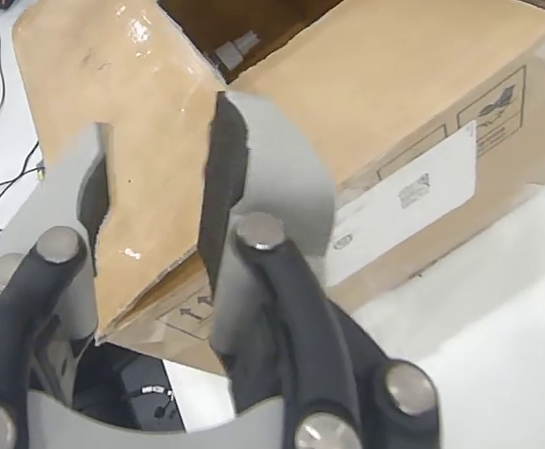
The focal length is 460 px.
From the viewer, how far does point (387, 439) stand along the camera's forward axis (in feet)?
0.245

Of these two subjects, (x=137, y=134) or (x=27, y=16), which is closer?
(x=137, y=134)

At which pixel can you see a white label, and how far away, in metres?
(413, 193), 0.229 metres

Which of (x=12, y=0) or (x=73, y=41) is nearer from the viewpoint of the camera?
(x=73, y=41)

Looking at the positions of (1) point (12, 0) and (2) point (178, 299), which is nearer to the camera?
(2) point (178, 299)

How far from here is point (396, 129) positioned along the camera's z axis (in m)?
0.192

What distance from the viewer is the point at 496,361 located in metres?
0.301

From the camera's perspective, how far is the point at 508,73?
0.190 metres

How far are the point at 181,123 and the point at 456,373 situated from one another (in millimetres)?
216

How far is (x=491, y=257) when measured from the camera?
320 millimetres

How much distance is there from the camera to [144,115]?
0.755ft

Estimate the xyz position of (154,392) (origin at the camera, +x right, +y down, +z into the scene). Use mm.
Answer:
(-190, 266, 751)

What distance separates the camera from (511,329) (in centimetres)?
30.3

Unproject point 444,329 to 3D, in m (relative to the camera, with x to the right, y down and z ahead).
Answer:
(0.100, 0.062, 0.315)

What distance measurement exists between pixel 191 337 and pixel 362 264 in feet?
0.324

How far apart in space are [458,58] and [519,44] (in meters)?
0.022

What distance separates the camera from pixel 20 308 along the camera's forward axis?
7.2cm

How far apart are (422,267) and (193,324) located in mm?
163
